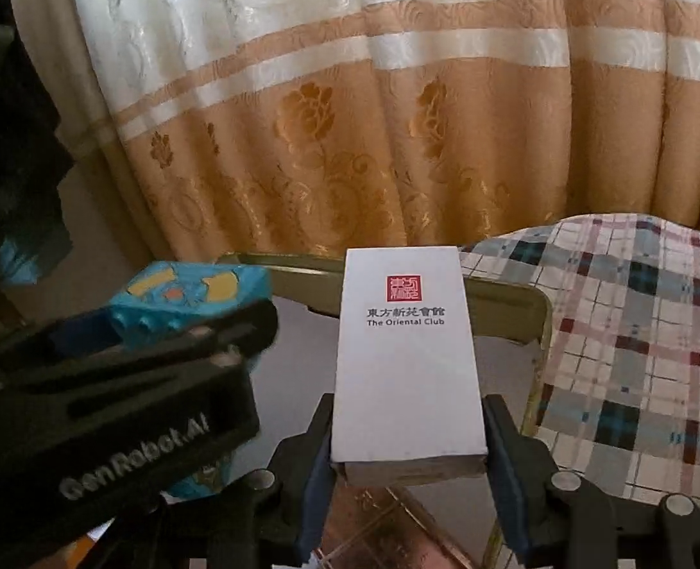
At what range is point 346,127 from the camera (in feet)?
1.610

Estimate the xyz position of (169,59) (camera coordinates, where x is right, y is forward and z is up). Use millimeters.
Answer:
(-338, 570, 398)

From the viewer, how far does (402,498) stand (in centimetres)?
12.4

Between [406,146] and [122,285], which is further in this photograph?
[122,285]

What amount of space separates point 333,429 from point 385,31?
332 millimetres

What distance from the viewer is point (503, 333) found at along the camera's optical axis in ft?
0.576

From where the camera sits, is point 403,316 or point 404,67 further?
point 404,67

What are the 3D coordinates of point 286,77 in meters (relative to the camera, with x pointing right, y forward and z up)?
(-0.085, 0.430, 0.250)

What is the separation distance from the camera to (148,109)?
2.089 ft

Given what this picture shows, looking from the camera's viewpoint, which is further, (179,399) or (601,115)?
(601,115)

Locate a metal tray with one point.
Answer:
(537,368)

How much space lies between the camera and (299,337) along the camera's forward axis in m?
0.228

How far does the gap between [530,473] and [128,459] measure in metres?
0.083

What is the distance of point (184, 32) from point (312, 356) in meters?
0.519

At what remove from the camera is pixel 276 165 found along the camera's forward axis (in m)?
0.507

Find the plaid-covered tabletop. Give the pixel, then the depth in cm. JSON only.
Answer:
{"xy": [694, 323], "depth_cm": 16.4}

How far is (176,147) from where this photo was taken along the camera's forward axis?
0.674 m

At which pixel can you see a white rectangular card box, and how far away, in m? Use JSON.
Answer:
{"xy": [409, 368], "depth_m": 0.104}

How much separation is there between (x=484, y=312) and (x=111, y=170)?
942mm

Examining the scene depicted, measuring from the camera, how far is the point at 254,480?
78mm
